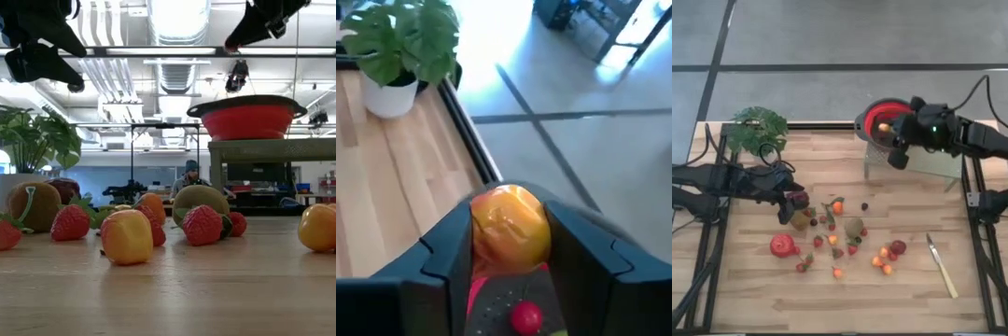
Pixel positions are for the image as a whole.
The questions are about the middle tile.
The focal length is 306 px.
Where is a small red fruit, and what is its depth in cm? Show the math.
Position in the image: (525, 319)
Endpoints: (510, 318), (541, 318)
Size in pixels = 541 - 510 = 31 px
Actual size ~ 2.5 cm
Depth = focal length * actual size / size in pixels = 306 * 2.5 / 31 = 24.7 cm
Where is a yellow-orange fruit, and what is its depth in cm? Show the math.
Position in the image: (507, 227)
Endpoints: (509, 184), (513, 273)
Size in pixels = sqrt((513 - 509)**2 + (273 - 184)**2) = 89 px
Actual size ~ 2.8 cm
Depth = focal length * actual size / size in pixels = 306 * 2.8 / 89 = 9.6 cm
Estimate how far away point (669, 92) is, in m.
3.132
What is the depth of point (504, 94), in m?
2.209
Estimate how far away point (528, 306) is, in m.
0.251
